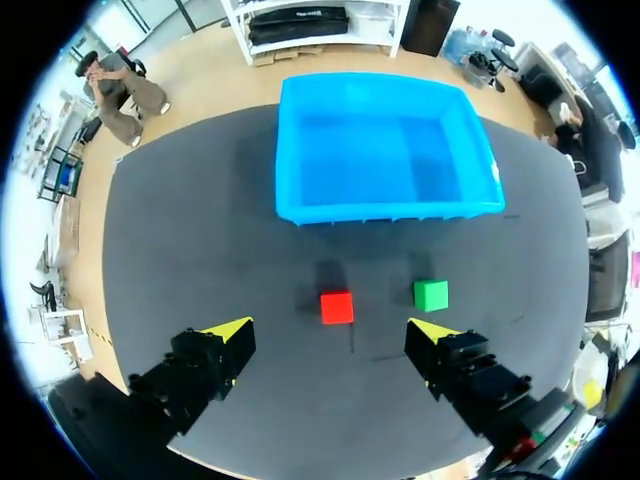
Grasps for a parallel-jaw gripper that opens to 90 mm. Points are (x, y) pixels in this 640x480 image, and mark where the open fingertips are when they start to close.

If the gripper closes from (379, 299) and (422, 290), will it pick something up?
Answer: No

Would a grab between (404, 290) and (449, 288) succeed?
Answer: Yes

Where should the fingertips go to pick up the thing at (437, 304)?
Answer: [[423, 272], [427, 314]]

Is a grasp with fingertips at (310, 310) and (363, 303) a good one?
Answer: Yes

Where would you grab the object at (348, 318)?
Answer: [[313, 305], [360, 303]]

